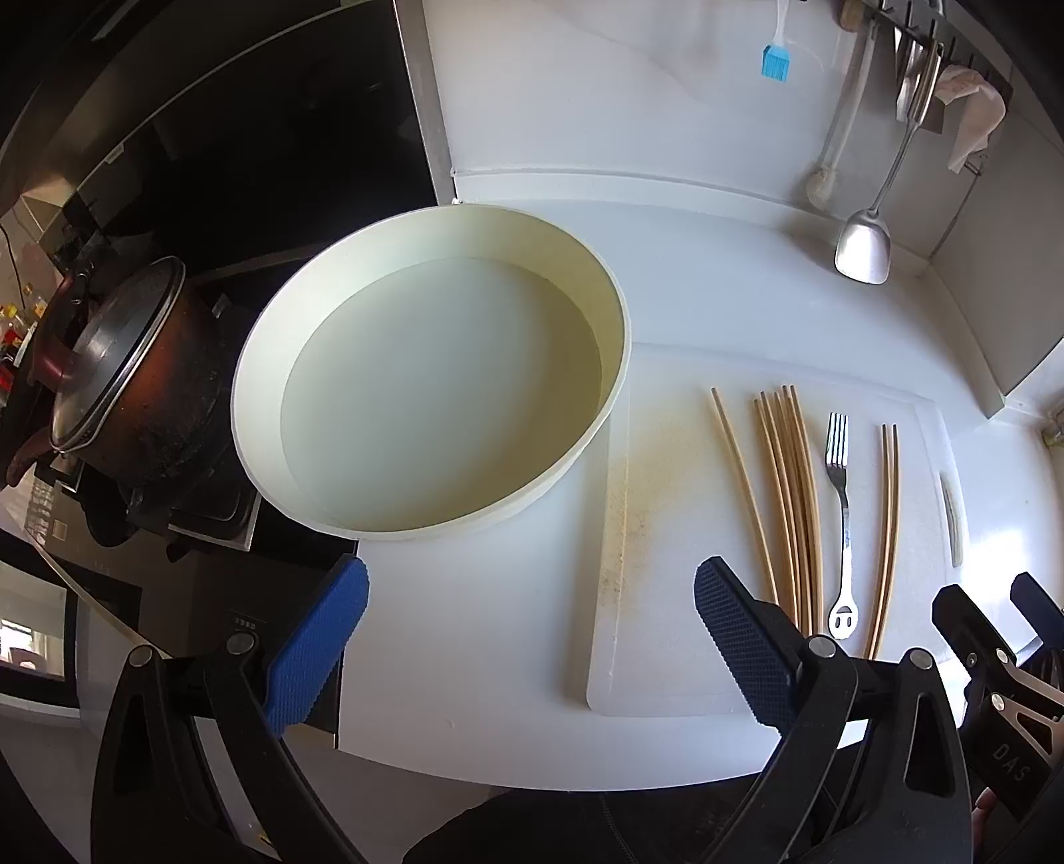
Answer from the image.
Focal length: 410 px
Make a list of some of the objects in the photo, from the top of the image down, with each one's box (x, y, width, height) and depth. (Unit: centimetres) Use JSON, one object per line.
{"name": "cream round basin", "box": [232, 204, 398, 335], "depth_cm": 30.2}
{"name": "white cutting board", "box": [587, 345, 379, 371], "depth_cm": 26.2}
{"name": "wooden chopstick", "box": [788, 385, 37, 250], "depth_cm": 23.2}
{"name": "wooden chopstick", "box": [754, 391, 45, 234], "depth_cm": 27.9}
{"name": "wooden chopstick", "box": [773, 391, 40, 245], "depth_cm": 27.1}
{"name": "silver fork", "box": [825, 413, 34, 227], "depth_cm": 21.1}

